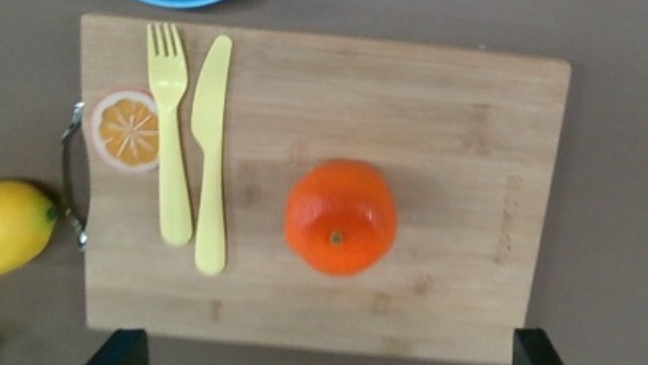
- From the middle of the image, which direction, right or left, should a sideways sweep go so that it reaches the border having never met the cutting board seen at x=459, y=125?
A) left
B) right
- A
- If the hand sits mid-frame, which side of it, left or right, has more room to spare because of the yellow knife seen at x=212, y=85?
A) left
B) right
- B
